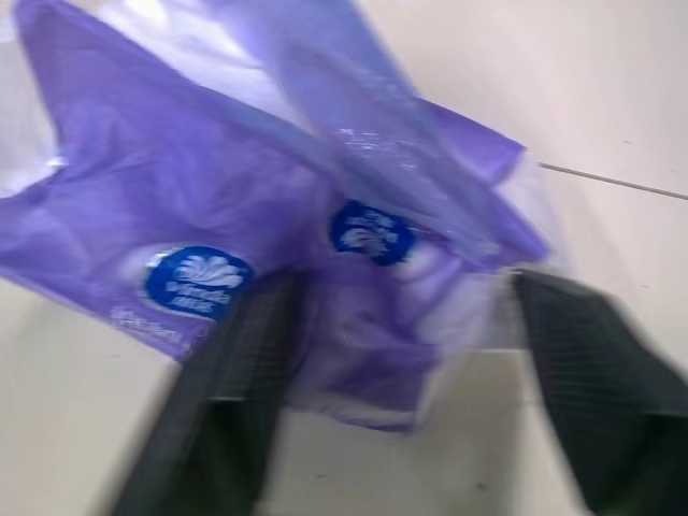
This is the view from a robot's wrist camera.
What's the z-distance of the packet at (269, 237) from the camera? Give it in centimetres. The camera is 9.3cm from the packet at (269, 237).
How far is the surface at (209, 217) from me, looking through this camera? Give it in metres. Its depth is about 0.090m.
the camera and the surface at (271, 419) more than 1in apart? yes
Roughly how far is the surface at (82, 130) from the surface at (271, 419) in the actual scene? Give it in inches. ~2.9in
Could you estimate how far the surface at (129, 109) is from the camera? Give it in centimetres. Close to 9.1cm.
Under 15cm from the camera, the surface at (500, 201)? yes
